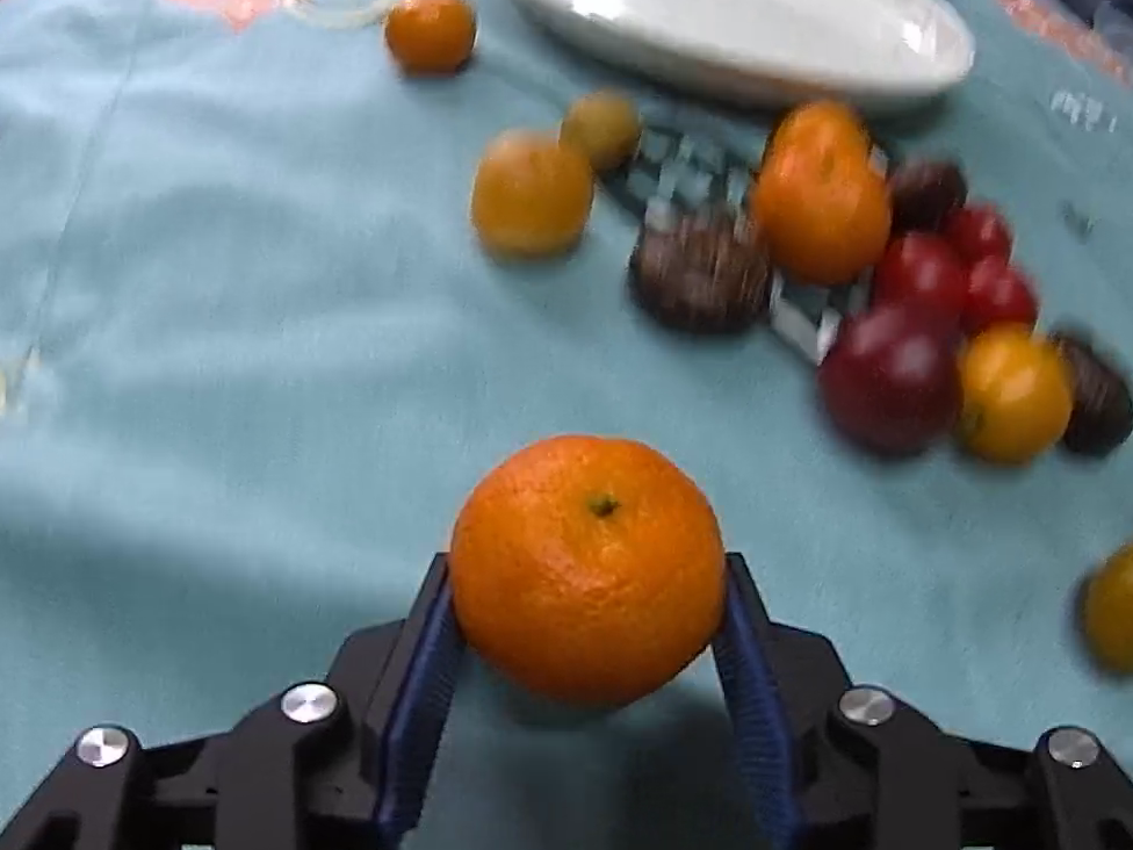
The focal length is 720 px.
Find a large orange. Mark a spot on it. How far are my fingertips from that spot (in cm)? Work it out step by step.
Where the fingertips would meet: at (584, 572), depth: about 13.1 cm
Large orange: at (589, 569), depth: about 9.4 cm
Forward = object depth - fingertip depth = 9.4 - 13.1 = -3.7 cm
Right of the fingertips: about 0.1 cm
Down from the fingertips: about -1.0 cm
Straight-line distance = sqrt(forward^2 + right^2 + down^2) = sqrt((-3.7)^2 + 0.1^2 + (-1.0)^2) = 3.8 cm
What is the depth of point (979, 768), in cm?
6.8
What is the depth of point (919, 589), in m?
0.158
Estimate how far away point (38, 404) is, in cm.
16.0
